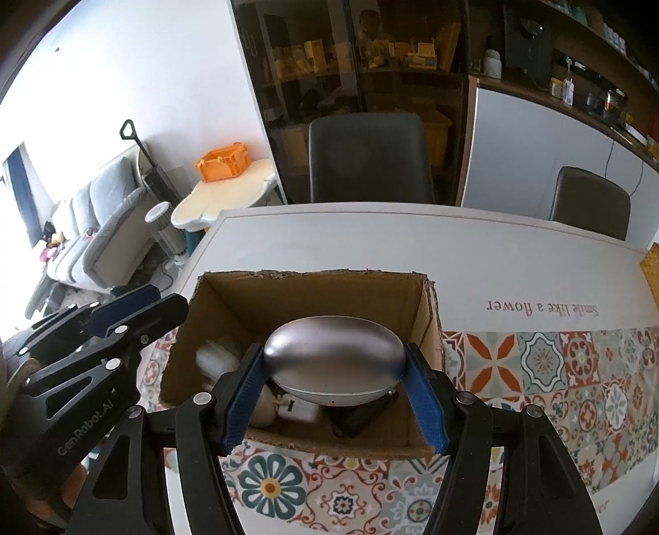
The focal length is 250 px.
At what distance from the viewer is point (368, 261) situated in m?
0.43

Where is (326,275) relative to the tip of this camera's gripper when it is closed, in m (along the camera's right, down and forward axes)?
(-0.007, -0.043, 0.099)

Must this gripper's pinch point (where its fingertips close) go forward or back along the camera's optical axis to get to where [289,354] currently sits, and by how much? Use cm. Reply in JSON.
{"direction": "back", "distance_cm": 3.4}

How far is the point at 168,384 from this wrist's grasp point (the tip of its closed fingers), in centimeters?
17.1

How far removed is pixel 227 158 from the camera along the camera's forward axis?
118.9cm

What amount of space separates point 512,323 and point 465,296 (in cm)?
9.2

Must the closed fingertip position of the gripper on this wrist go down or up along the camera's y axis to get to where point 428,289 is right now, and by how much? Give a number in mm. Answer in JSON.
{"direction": "up", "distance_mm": 31}

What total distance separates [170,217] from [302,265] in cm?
123.1

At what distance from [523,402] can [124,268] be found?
2.11 meters

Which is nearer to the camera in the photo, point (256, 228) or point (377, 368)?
point (377, 368)

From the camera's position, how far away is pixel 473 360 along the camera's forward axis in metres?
0.30

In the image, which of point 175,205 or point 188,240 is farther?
point 175,205

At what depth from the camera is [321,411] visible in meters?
0.28

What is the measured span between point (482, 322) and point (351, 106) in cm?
97.3

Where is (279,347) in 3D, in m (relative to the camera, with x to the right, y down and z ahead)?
(-0.022, 0.026, 0.098)

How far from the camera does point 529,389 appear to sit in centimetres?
25.1

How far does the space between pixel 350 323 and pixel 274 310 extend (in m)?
0.20

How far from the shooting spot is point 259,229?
536mm

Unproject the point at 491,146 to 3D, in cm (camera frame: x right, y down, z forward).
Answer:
(57.6, -50.0, 69.6)

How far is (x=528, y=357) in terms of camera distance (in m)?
0.28

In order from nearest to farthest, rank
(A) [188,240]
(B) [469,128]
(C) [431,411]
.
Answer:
(C) [431,411] → (B) [469,128] → (A) [188,240]

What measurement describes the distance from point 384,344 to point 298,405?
0.20 meters

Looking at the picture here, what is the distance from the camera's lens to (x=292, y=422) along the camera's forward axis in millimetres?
279

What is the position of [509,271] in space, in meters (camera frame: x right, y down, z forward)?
(0.314, -0.021, 0.374)

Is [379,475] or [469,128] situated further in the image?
[469,128]

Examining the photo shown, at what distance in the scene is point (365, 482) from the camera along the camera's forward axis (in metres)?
0.23

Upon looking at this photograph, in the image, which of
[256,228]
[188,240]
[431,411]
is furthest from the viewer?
[188,240]
